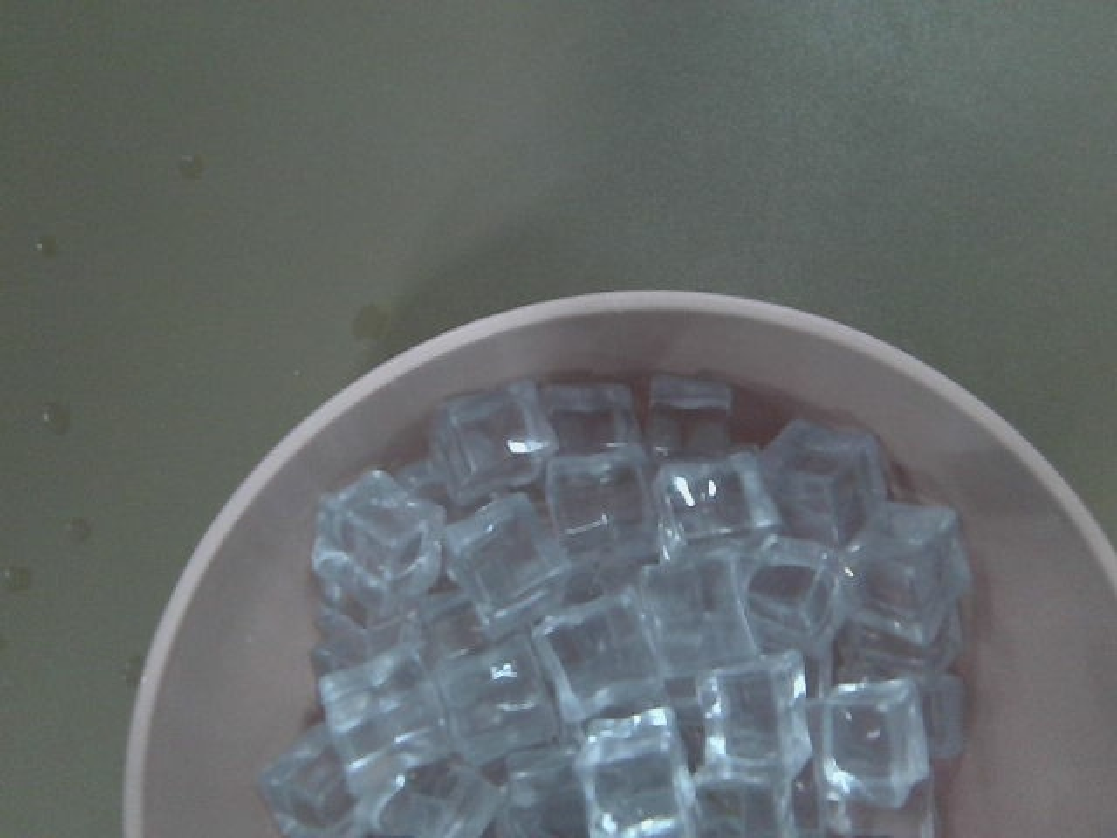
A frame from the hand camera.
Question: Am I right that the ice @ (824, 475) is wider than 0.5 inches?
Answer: yes

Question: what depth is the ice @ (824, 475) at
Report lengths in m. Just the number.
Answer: 0.190

